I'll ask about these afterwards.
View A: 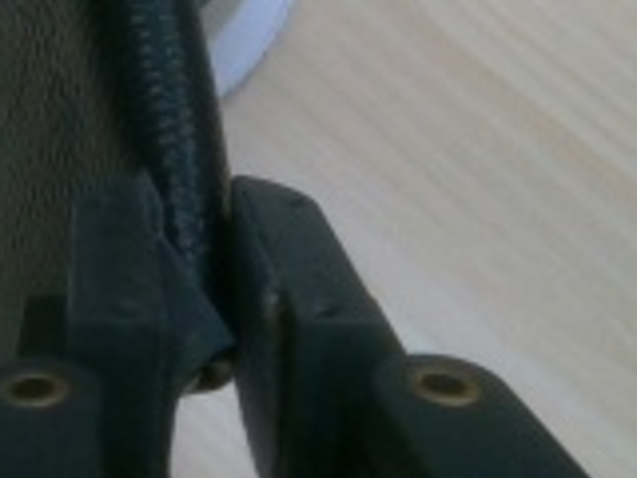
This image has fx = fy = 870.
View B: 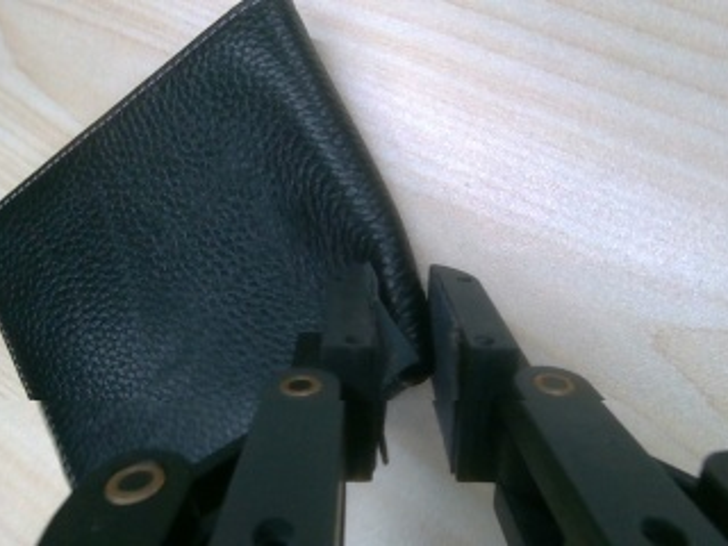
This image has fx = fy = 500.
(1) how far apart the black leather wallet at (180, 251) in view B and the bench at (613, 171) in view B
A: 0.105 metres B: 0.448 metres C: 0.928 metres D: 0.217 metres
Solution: A: 0.105 metres
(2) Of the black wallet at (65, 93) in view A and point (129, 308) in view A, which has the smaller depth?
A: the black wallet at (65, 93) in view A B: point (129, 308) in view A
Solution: B: point (129, 308) in view A
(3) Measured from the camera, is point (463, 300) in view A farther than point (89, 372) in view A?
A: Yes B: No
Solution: A: Yes
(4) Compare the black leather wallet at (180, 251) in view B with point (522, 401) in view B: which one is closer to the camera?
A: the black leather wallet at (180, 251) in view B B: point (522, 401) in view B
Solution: B: point (522, 401) in view B
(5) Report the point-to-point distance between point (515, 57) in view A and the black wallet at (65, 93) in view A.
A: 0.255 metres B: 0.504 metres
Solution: A: 0.255 metres
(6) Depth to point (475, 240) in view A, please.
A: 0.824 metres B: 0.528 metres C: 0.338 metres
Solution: C: 0.338 metres
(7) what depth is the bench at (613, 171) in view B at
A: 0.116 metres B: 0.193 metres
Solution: A: 0.116 metres
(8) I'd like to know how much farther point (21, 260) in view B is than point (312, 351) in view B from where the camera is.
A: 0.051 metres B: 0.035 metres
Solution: A: 0.051 metres
